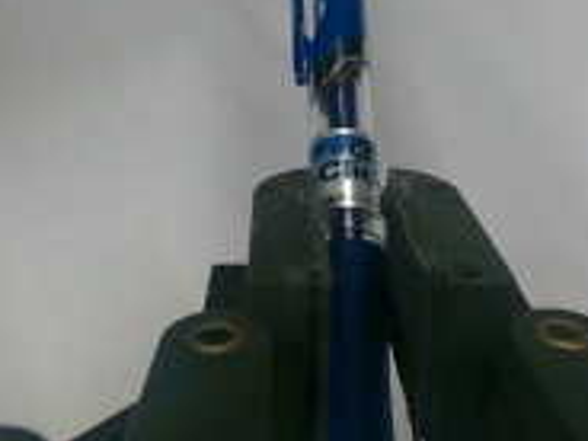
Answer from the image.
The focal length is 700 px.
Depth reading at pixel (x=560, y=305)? around 144 mm
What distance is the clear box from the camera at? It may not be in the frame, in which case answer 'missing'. missing
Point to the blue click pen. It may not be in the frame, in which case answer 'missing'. (x=337, y=14)
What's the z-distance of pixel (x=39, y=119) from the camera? around 180 mm
